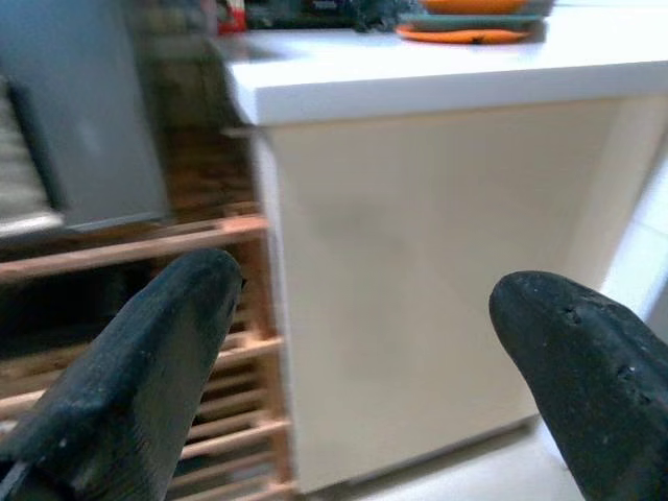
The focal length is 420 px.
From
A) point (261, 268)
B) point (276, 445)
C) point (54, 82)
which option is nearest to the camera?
point (54, 82)

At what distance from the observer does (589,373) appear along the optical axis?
0.226 ft

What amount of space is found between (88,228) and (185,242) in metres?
0.093

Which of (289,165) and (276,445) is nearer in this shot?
(289,165)

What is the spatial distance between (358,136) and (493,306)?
1.063ft

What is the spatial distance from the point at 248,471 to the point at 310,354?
1.064 feet

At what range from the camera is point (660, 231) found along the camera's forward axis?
0.510 metres

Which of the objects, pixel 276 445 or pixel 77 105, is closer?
pixel 77 105

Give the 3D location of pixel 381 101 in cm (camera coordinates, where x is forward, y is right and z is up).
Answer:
(38.0, 4.7, 13.3)

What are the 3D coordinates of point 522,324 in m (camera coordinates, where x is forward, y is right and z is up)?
(0.088, 0.040, -0.016)

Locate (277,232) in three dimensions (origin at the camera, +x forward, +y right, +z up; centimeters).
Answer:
(44.3, -5.5, 1.7)

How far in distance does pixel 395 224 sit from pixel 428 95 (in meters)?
0.139

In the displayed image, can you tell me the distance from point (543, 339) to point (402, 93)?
338 millimetres

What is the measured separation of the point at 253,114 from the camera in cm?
36.9

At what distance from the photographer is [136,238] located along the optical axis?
442 millimetres

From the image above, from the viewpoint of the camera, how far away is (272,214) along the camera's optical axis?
433 millimetres

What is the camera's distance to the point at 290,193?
1.383 ft

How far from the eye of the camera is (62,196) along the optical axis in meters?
0.401

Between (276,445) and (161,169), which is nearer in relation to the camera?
(161,169)

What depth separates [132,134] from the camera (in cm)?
39.5

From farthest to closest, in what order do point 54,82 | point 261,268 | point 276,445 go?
point 276,445, point 261,268, point 54,82

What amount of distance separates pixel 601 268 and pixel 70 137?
0.652 meters

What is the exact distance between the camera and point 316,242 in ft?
1.502
